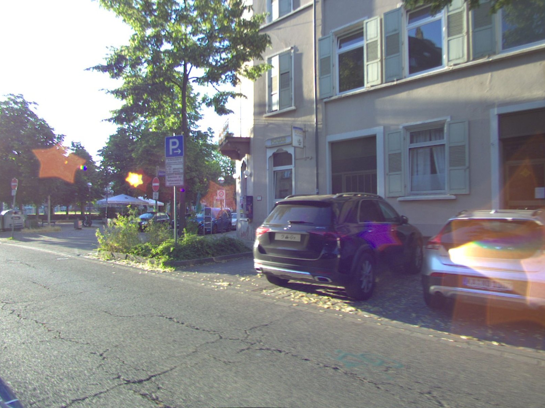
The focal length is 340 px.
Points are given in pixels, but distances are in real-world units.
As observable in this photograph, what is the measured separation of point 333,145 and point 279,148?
247cm

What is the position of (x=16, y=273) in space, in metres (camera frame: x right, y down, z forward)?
(-6.19, 1.64, 7.89)

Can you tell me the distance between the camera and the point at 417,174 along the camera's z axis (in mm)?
11763

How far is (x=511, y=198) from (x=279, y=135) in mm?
8431

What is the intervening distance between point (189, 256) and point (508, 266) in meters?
7.30

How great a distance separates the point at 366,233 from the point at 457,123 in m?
6.77

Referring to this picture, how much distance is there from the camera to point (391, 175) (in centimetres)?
1174

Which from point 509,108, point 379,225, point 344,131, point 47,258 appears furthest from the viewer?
point 344,131

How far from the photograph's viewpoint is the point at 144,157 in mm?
30497

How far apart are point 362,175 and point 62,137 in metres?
20.2

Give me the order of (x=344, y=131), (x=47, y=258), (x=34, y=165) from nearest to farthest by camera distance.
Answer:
(x=47, y=258) → (x=344, y=131) → (x=34, y=165)

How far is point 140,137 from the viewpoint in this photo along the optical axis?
3342 cm

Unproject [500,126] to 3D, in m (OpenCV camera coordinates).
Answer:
(6.42, -2.12, 9.96)

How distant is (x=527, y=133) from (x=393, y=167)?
11.7 feet

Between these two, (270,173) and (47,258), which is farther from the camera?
(270,173)

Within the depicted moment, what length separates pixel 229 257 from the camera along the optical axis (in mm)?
10130

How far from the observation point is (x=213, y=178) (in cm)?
3483

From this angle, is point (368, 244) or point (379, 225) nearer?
point (368, 244)

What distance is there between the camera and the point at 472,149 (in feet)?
33.9

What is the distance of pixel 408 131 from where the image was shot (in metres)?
11.6

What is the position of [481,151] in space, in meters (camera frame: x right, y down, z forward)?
(6.05, -1.49, 10.21)

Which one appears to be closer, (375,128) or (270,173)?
(375,128)

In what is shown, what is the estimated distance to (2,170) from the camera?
25101 millimetres
